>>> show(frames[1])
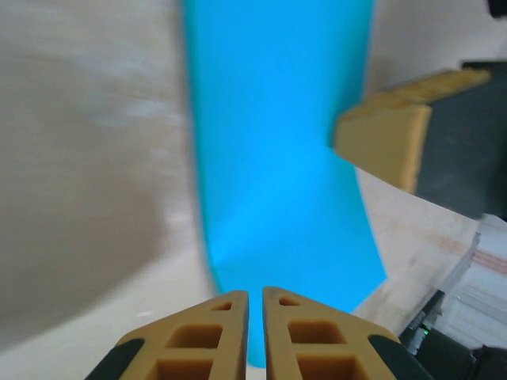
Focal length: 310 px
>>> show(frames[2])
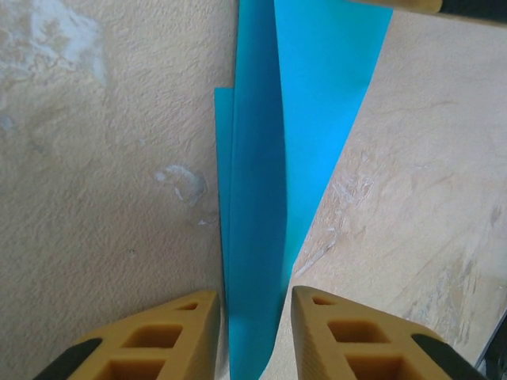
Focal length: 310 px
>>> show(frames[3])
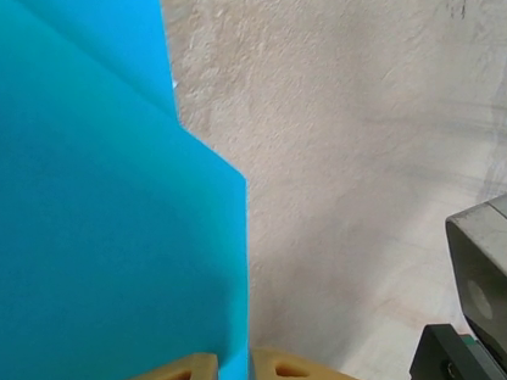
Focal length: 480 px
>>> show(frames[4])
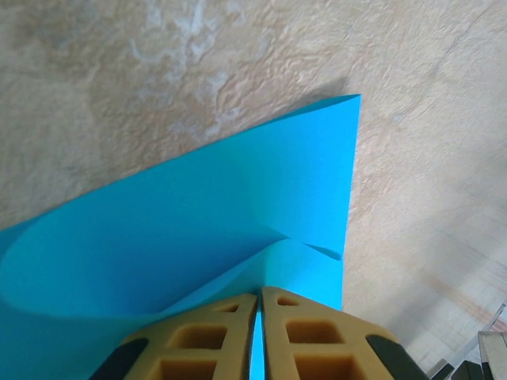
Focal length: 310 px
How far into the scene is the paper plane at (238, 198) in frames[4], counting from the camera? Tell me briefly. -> Roughly 70 mm from the viewpoint.
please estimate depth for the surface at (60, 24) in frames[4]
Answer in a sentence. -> I'd estimate 39 mm.
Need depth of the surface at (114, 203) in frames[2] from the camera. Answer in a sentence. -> It's 75 mm away.
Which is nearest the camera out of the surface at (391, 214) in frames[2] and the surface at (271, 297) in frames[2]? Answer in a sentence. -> The surface at (271, 297) in frames[2] is the nearer one.
